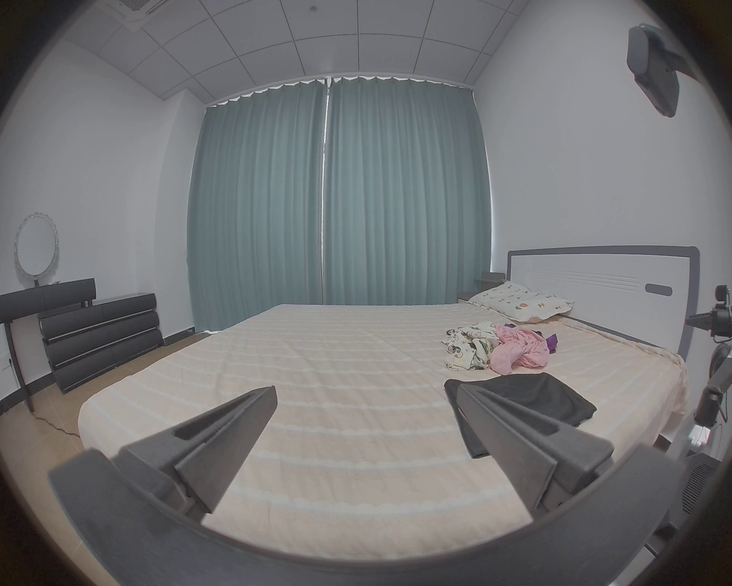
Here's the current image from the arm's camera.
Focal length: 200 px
Q: I want to know how far pixel (516, 271) is from pixel (524, 188). Measure in metres. Return JSON.
A: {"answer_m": 0.71}
Q: Measure the straight-line distance from pixel (283, 463) to pixel (533, 206). Measure in metres. Return JSON.
A: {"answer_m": 1.95}
Q: From this vantage point, how far off is pixel (516, 271)? Measure in metres. Return JSON.
A: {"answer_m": 1.41}
Q: Please compare pixel (500, 219) and pixel (533, 206) and say which is nearer to the camera. Return JSON.
A: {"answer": "pixel (533, 206)"}
